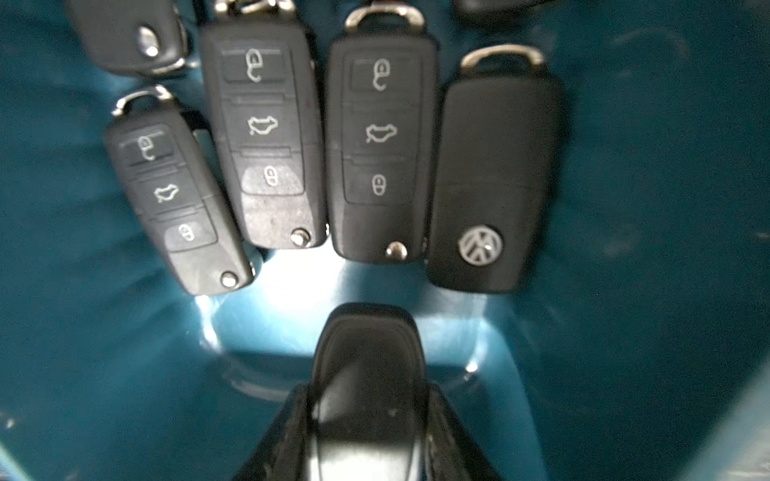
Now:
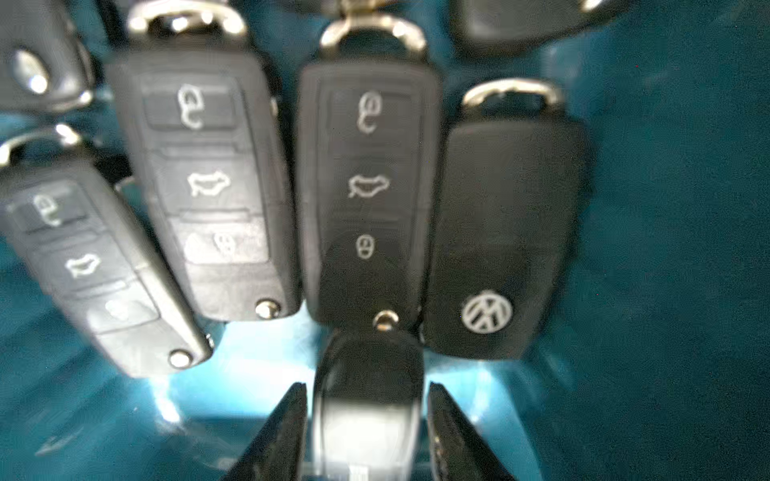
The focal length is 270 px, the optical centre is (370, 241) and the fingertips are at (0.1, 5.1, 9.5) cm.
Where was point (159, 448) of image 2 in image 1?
[202, 370]
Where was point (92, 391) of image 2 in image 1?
[159, 308]
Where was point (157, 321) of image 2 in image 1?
[215, 244]
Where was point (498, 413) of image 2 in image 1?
[496, 358]
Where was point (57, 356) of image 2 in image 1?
[136, 274]
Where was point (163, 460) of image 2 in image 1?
[204, 380]
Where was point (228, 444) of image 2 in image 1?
[255, 373]
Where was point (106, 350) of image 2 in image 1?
[175, 268]
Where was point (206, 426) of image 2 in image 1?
[240, 358]
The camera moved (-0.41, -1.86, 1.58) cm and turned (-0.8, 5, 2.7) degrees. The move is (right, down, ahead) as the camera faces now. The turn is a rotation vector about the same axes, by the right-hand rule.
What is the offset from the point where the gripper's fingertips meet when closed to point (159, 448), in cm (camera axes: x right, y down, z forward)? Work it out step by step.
In image 1: (202, 370)
Lens distortion: small
With the camera's turn undone = (202, 370) rotated by (0.8, -5, -2.7) degrees = (175, 382)
Shift in y = 382 - 448 = -66 px
Pixels from centre = 382 - 241 = 141 px
Depth = (focal length * move down - pixels from centre * move ahead) / shift = (270 * (-1.86) - 141 * 1.58) / (-66) = (-502.2 - 222.78) / (-66) = -724.98 / (-66) = 11.0 cm
Right of the camera: about -8.6 cm
Down from the camera: about 7.9 cm
From the fingertips = (right, down, depth) - fingertips = (-8.6, 7.9, 11.0) - (0.1, 5.1, 9.5) = (-8.7, 2.8, 1.5) cm
Is that point where the fingertips would close? no
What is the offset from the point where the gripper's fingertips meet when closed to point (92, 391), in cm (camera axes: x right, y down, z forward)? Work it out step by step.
In image 1: (159, 308)
Lens distortion: small
With the camera's turn undone = (159, 308) rotated by (0.8, -5, -2.7) degrees = (123, 320)
Shift in y = 320 - 391 = -71 px
Pixels from centre = 320 - 241 = 79 px
Depth = (focal length * move down - pixels from centre * move ahead) / shift = (270 * (-1.86) - 79 * 1.58) / (-71) = (-502.2 - 124.82) / (-71) = -627.02 / (-71) = 8.8 cm
Right of the camera: about -9.1 cm
Down from the camera: about 4.6 cm
From the fingertips = (right, down, depth) - fingertips = (-9.1, 4.6, 8.8) - (0.1, 5.1, 9.5) = (-9.2, -0.5, -0.7) cm
Is that point where the fingertips would close? no
